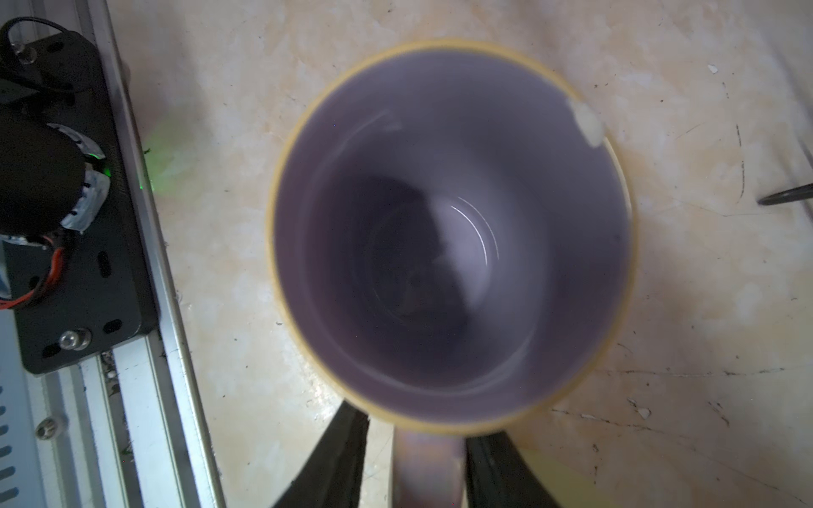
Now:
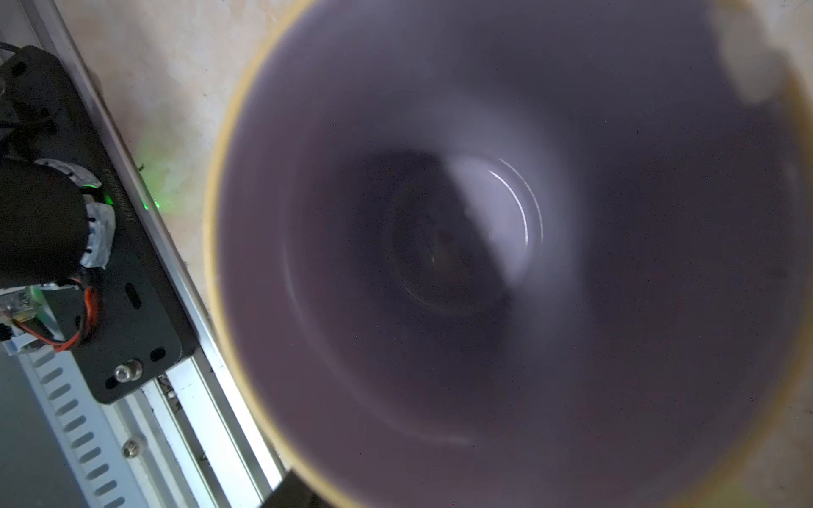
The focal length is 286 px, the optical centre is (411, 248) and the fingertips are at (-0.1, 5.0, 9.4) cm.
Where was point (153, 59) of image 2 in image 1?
[185, 67]
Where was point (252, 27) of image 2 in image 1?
[279, 62]
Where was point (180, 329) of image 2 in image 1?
[144, 304]
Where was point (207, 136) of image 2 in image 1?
[217, 137]
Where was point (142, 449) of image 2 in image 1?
[59, 431]
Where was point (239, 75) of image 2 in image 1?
[260, 94]
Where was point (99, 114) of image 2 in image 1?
[120, 99]
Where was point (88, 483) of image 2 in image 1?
out of view
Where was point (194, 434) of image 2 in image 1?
[125, 422]
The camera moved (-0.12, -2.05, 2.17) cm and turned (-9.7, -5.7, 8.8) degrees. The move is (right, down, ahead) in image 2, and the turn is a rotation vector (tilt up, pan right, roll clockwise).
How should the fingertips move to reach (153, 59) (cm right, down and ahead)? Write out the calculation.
Match in image 1: (185, 67)
Lens distortion: small, but non-square pixels can throw off triangulation
Estimated depth ≈ 17.2 cm
Right of the camera ≈ -15.6 cm
Down from the camera ≈ -10.7 cm
Offset = (right, down, depth) - fingertips = (-15.6, -10.7, 17.2) - (-0.1, 5.0, 9.4) = (-15.5, -15.7, 7.8) cm
Between the fingers? no
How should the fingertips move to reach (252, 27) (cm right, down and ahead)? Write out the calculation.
Match in image 1: (279, 62)
Lens distortion: small, but non-square pixels can throw off triangulation
Estimated depth ≈ 16.4 cm
Right of the camera ≈ -9.2 cm
Down from the camera ≈ -11.9 cm
Offset = (right, down, depth) - fingertips = (-9.2, -11.9, 16.4) - (-0.1, 5.0, 9.4) = (-9.1, -16.9, 7.0) cm
Between the fingers? no
